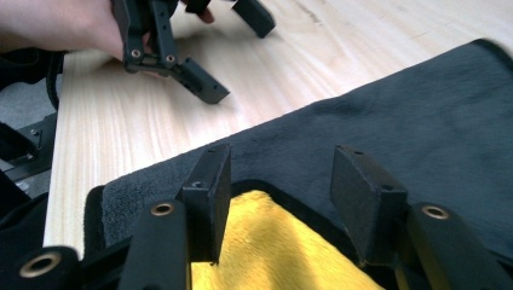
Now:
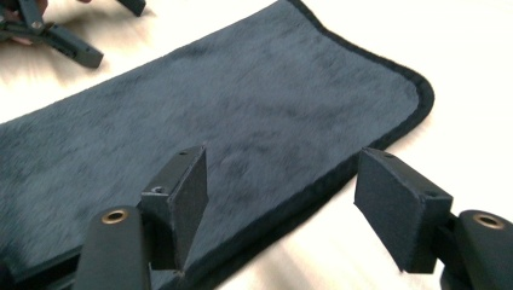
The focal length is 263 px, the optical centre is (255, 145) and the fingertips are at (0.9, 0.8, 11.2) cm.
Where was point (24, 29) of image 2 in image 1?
[157, 62]
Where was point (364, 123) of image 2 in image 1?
out of view
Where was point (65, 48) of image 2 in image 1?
[192, 85]
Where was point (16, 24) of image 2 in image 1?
[150, 57]
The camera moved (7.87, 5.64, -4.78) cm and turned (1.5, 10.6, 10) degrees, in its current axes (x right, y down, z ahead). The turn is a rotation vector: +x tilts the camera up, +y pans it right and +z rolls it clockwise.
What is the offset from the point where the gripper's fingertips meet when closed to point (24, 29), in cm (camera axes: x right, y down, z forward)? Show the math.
Same point in image 1: (157, 62)
Lens distortion: small
With the camera's turn undone = (157, 62) rotated by (-1.5, -10.6, -10) degrees = (84, 86)
Disparity in x = 84 − 24 = 60 px
Pixels from centre = 84 − 255 = -171 px
Depth = (focal length × move right − pixels from centre × move ahead) / disparity = (263 × 7.87 − (-171) × (-4.78)) / 60 = (2069.81 − 817.38) / 60 = 1252.43 / 60 = 20.9 cm
Right of the camera ≈ -18.5 cm
Down from the camera ≈ -9.3 cm
Offset = (right, down, depth) − fingertips = (-18.5, -9.3, 20.9) − (0.9, 0.8, 11.2) = (-19.4, -10.1, 9.7) cm
Would closing now pinch that exact spot? no
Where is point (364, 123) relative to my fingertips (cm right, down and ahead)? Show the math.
Same point in image 1: out of view, so can't triangulate
Depth by eye ≈ 18.2 cm
Right of the camera = (x − centre x) × depth / focal length = (364 − 255) × 18.2 / 263 = 7.5 cm
Down from the camera = (y − centre y) × depth / focal length = (123 − 145) × 18.2 / 263 = -1.5 cm
Offset = (right, down, depth) − fingertips = (7.5, -1.5, 18.2) − (0.9, 0.8, 11.2) = (6.6, -2.3, 7.0) cm
Would closing now pinch that exact spot? no
